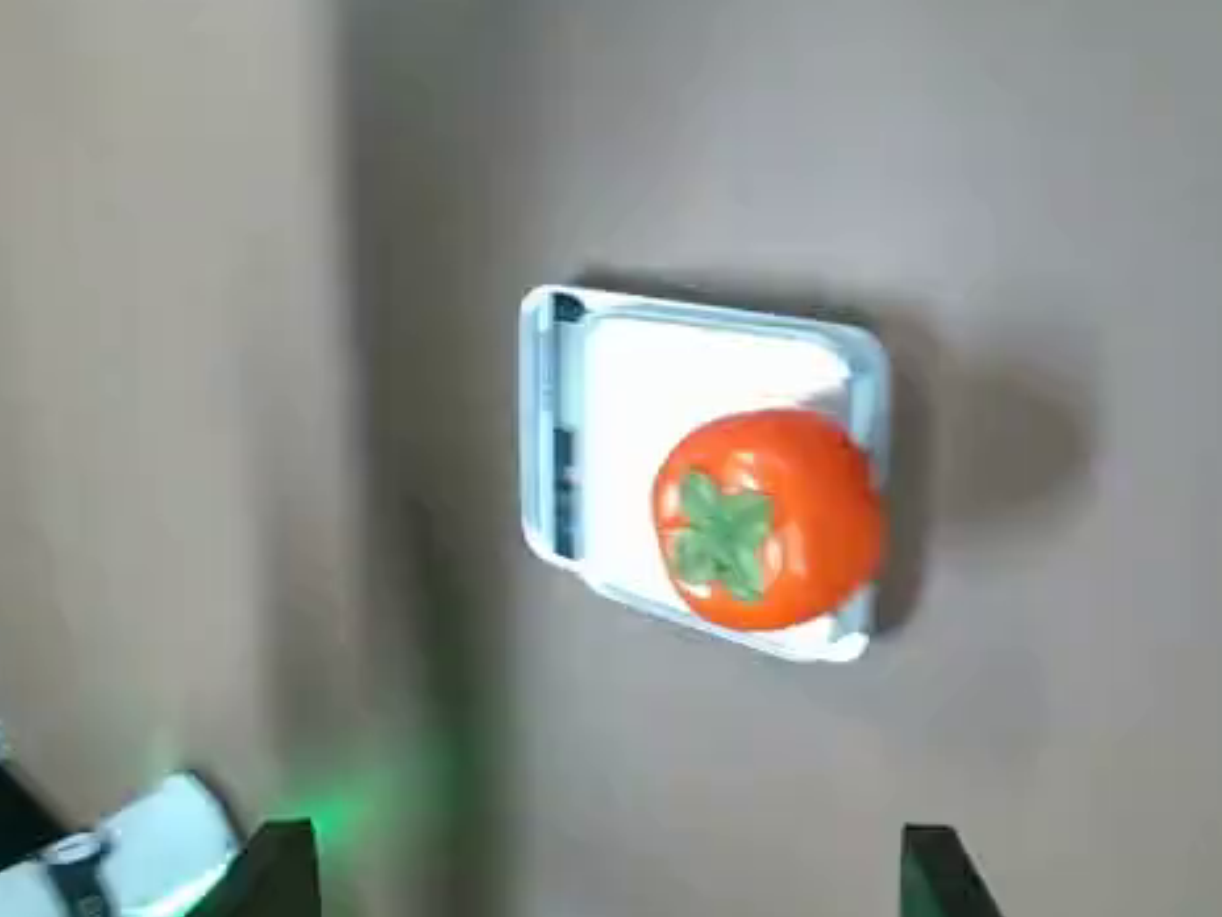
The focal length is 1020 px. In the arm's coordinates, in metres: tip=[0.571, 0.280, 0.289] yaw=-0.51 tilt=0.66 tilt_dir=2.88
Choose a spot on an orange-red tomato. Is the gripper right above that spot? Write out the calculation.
Orange-red tomato: pixel (765, 520)
Spot straight below the gripper: (1116, 463)
Offset right in the image ≈ -0.088 m
Offset up in the image ≈ -0.013 m
Image right, in the arm's axes = (cos(yaw), sin(yaw)) = (cos(-0.51), sin(-0.51)) = (0.873, -0.488)
Image up, in the arm's axes = (-sin(yaw), cos(yaw)) = (0.488, 0.873)
Move = offset right × image right + offset up × image up = -0.088 × (0.873, -0.488) + (-0.013) × (0.488, 0.873) = (-0.083, 0.032) m
Goal = tip + move = (0.571, 0.280) + (-0.083, 0.032) = (0.488, 0.312) m
Distance to move = √((-0.083)² + 0.032²) = 0.089 m
Lined up (within 0.02 m)? 0.089 ≥ 0.02, so no
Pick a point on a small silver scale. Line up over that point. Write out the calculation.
Small silver scale: pixel (670, 391)
Spot straight below the gripper: (1116, 463)
Offset right in the image ≈ -0.176 m
Offset up in the image ≈ 0.013 m
Image right, in the arm's axes = (cos(yaw), sin(yaw)) = (cos(-0.51), sin(-0.51)) = (0.873, -0.488)
Image up, in the arm's axes = (-sin(yaw), cos(yaw)) = (0.488, 0.873)
Move = offset right × image right + offset up × image up = -0.176 × (0.873, -0.488) + 0.013 × (0.488, 0.873) = (-0.147, 0.097) m
Goal = tip + move = (0.571, 0.280) + (-0.147, 0.097) = (0.424, 0.377) m
Distance to move = √((-0.147)² + 0.097²) = 0.176 m
Lined up before the move (within 0.02 m)? 0.176 ≥ 0.02, so no
